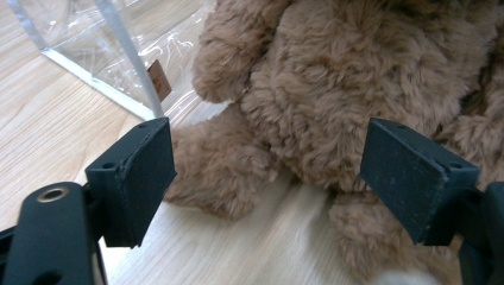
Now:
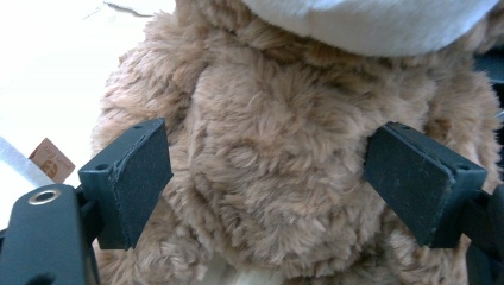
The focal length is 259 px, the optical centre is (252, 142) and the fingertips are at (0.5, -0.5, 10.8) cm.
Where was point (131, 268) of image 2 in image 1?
[222, 158]
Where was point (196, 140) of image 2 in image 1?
[278, 63]
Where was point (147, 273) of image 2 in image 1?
[234, 164]
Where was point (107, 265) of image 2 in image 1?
[203, 153]
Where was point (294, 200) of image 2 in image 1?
[354, 110]
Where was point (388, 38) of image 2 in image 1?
out of view
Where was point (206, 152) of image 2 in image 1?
[285, 72]
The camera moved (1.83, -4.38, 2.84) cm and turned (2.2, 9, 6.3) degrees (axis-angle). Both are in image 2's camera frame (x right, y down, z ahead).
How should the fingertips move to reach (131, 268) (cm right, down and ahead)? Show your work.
Same point in image 1: (222, 158)
Lens distortion: small
With the camera's turn undone = (222, 158) rotated by (-2.2, -9, -6.3) degrees = (182, 174)
Parallax in y = 174 - 268 = -94 px
Pixels from centre = 174 - 142 = 32 px
Depth = (focal length × move down - pixels from centre × move ahead) / parallax = (259 × (-4.38) - 32 × 2.84) / (-94) = (-1134.42 - 90.88) / (-94) = -1225.3 / (-94) = 13.0 cm
Right of the camera = (x - centre x) × depth / focal length = (131 - 252) × 13.0 / 259 = -6.1 cm
Down from the camera = (y - centre y) × depth / focal length = (268 - 142) × 13.0 / 259 = 6.3 cm
Offset = (right, down, depth) - fingertips = (-6.1, 6.3, 13.0) - (0.5, -0.5, 10.8) = (-6.6, 6.8, 2.2) cm
Between the fingers? no
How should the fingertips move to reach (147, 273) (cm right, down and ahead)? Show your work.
Same point in image 1: (234, 164)
Lens distortion: small
With the camera's turn undone = (234, 164) rotated by (-2.2, -9, -6.3) degrees = (195, 179)
Parallax in y = 179 - 273 = -94 px
Pixels from centre = 179 - 142 = 37 px
Depth = (focal length × move down - pixels from centre × move ahead) / parallax = (259 × (-4.38) - 37 × 2.84) / (-94) = (-1134.42 - 105.08) / (-94) = -1239.5 / (-94) = 13.2 cm
Right of the camera = (x - centre x) × depth / focal length = (147 - 252) × 13.2 / 259 = -5.4 cm
Down from the camera = (y - centre y) × depth / focal length = (273 - 142) × 13.2 / 259 = 6.7 cm
Offset = (right, down, depth) - fingertips = (-5.4, 6.7, 13.2) - (0.5, -0.5, 10.8) = (-5.9, 7.2, 2.4) cm
Between the fingers? no
